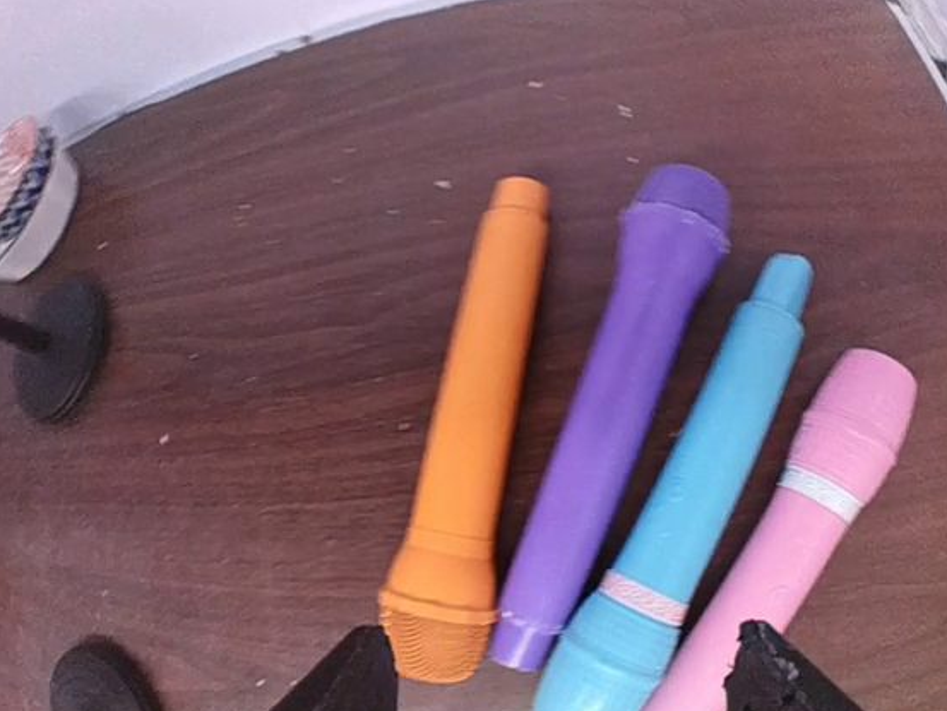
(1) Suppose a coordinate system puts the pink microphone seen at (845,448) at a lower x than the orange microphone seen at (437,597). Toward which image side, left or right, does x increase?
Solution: left
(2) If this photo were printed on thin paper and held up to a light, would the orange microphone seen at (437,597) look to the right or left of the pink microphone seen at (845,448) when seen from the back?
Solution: right
